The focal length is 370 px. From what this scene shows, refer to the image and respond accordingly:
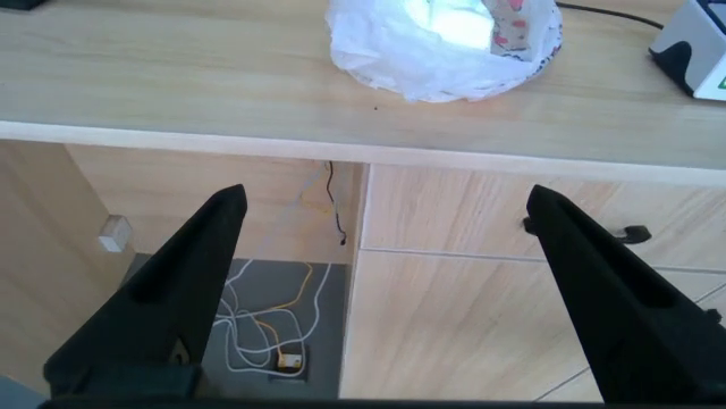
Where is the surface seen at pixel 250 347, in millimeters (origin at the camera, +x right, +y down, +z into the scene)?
(-334, 392, 1106)

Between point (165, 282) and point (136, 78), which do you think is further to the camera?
point (136, 78)

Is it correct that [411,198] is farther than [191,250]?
Yes

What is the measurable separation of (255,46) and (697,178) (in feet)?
1.441

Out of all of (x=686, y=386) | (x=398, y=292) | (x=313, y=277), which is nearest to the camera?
(x=686, y=386)

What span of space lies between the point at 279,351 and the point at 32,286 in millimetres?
618

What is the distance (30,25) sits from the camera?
38.9 cm

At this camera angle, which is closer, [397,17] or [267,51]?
[397,17]

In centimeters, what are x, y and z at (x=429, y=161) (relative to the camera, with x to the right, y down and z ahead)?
(5.4, -4.3, 31.0)

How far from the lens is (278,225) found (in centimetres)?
110.0

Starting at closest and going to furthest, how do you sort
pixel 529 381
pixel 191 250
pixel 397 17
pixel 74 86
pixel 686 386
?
pixel 686 386, pixel 191 250, pixel 397 17, pixel 74 86, pixel 529 381

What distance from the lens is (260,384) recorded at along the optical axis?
1.062 metres

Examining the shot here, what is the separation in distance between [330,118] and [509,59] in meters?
0.159

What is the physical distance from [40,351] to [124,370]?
117.0 cm

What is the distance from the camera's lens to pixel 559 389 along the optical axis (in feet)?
2.561

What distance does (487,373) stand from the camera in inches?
28.70

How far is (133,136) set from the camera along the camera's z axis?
0.967ft

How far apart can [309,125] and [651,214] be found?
34.4 cm

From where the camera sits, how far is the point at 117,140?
0.296m

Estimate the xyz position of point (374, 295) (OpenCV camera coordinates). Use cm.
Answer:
(1.5, 10.8, 49.5)

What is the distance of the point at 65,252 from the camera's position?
93.3cm

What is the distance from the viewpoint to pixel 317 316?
114.9 centimetres

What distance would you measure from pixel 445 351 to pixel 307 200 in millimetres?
544
